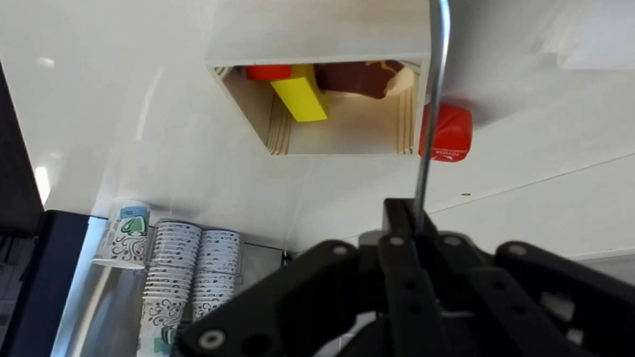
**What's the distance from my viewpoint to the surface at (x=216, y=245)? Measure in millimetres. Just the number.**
897

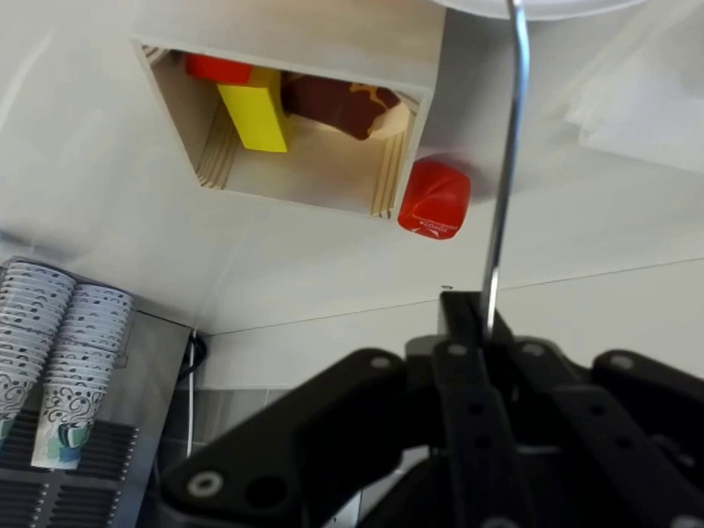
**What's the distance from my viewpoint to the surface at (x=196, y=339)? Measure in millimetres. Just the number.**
1095

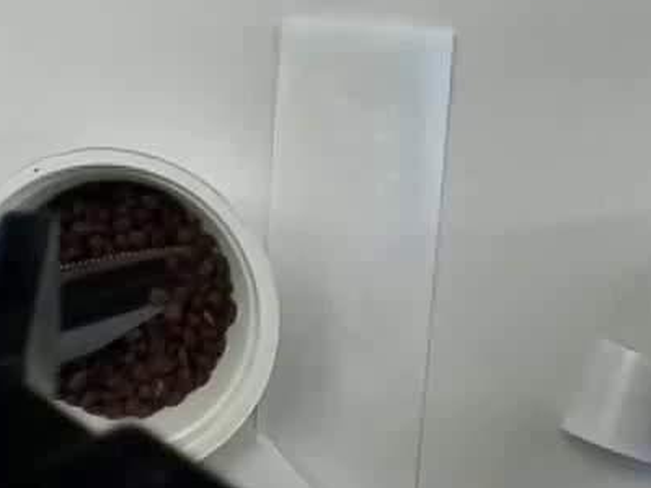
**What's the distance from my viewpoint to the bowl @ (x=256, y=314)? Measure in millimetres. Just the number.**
529

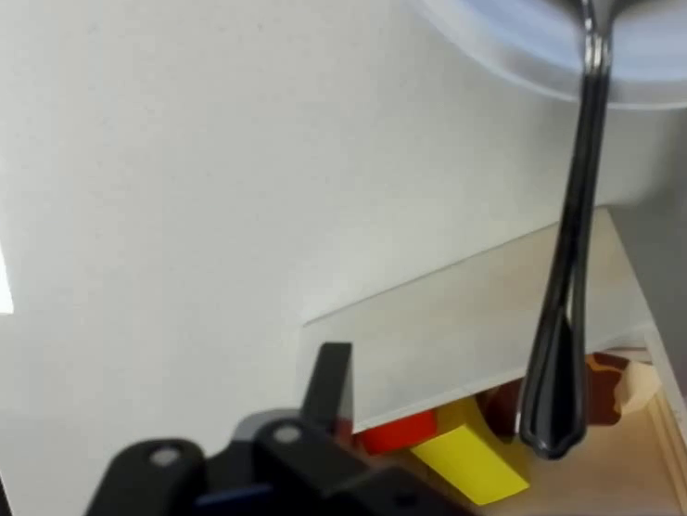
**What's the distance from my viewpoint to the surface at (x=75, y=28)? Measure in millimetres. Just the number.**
217

